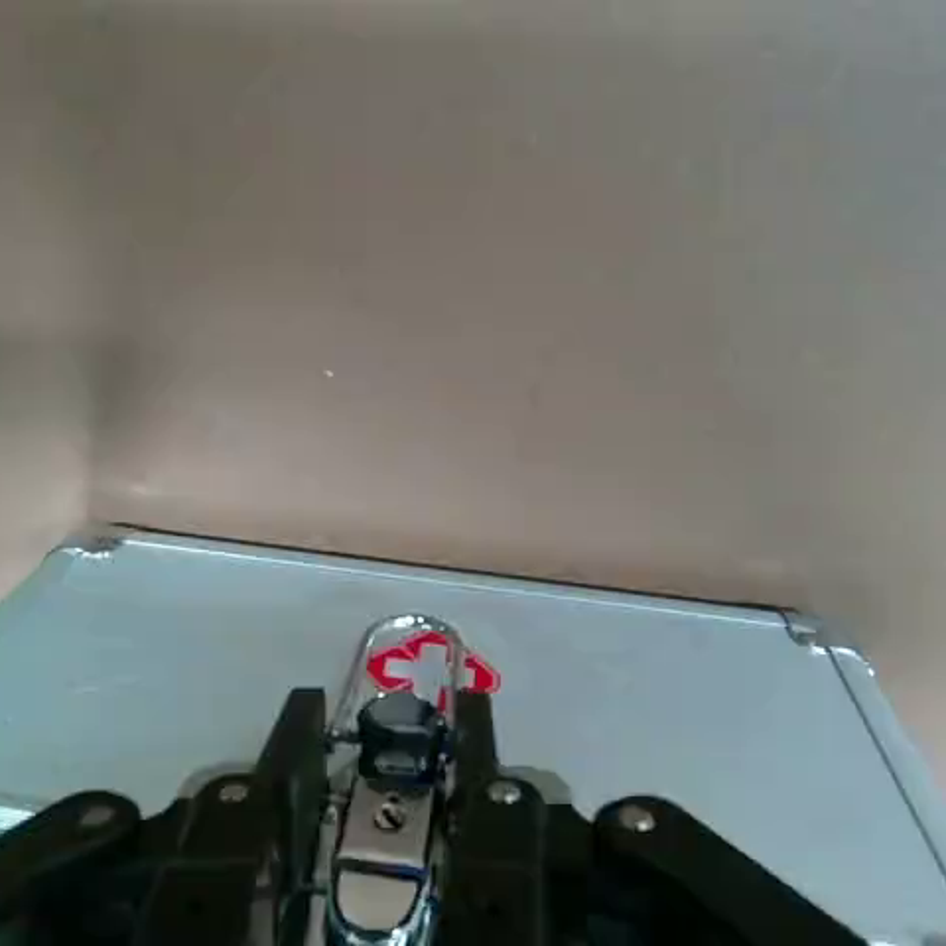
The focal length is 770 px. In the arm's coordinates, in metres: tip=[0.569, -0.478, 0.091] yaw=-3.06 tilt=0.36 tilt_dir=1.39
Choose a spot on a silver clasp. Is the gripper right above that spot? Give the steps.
Silver clasp: at (391, 836)
Going straight down, the gripper lands at: (392, 731)
Offset right in the picture: about 0.003 m
Offset up in the picture: about 0.000 m
Picture right, in the arm's axes = (cos(yaw), sin(yaw)) = (cos(-3.06), sin(-3.06)) = (-0.997, -0.082)
Picture up, in the arm's axes = (-sin(yaw), cos(yaw)) = (0.082, -0.997)
Move = offset right * picture right + offset up * picture up = 0.003 * (-0.997, -0.082) + 0.000 * (0.082, -0.997) = (-0.003, 0.000) m
Goal = tip + move = (0.569, -0.478) + (-0.003, 0.000) = (0.566, -0.478) m
Distance to move = sqrt((-0.003)^2 + 0.000^2) = 0.003 m
Lined up (within 0.02 m)? 0.003 < 0.02, so yes
